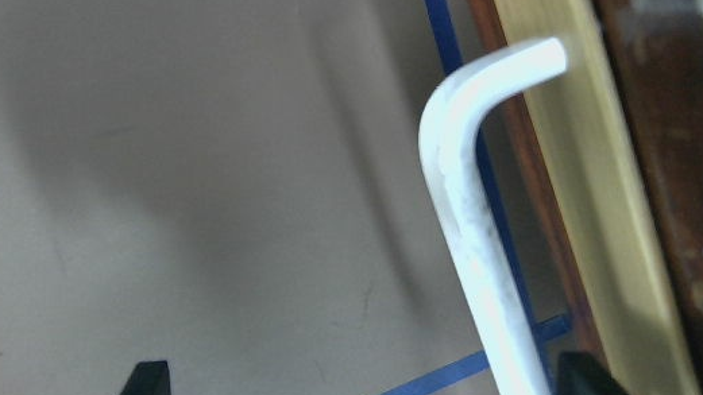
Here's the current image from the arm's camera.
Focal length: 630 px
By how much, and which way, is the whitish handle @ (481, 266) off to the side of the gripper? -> Right: 0.021 metres.
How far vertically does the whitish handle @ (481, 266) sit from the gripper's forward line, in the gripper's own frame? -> Up: 0.039 metres.
